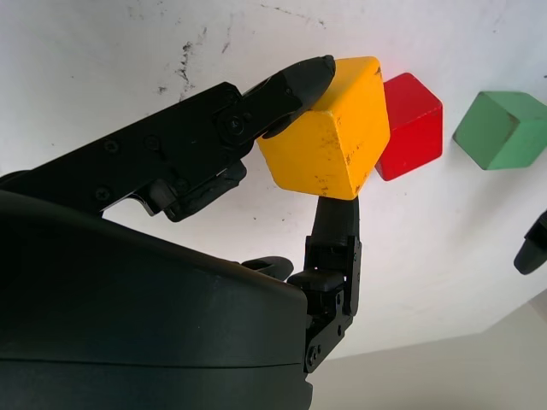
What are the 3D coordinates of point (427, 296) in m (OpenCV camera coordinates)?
(0.256, 0.158, 0.582)

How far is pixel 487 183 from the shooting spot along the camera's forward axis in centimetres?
37.2

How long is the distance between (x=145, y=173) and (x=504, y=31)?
27.6cm

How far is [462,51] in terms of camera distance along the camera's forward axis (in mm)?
242

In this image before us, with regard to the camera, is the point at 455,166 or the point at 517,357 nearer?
the point at 455,166

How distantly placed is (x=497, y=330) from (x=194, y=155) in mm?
1369

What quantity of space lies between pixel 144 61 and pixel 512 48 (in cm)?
26.2

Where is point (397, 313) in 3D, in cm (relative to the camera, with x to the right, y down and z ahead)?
(21.3, 19.4, 60.7)

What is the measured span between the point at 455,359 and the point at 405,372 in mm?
185

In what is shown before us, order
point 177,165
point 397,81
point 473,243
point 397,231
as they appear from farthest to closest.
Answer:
1. point 473,243
2. point 397,231
3. point 397,81
4. point 177,165

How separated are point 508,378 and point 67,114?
1.307 metres

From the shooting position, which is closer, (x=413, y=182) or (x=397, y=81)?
(x=397, y=81)

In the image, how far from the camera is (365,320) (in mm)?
596

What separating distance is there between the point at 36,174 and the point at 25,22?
161mm

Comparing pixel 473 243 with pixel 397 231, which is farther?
pixel 473 243

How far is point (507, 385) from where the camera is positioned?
1006 millimetres

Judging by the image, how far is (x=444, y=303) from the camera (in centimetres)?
62.9

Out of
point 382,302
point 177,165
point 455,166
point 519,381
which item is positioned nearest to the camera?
point 177,165

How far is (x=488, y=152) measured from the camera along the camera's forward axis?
0.269 meters

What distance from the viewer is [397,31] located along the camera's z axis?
0.720ft

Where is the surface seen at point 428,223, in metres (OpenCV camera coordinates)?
(0.180, 0.021, 0.406)

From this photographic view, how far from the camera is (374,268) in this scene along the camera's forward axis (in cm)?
46.0

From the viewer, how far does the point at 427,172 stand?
335 millimetres
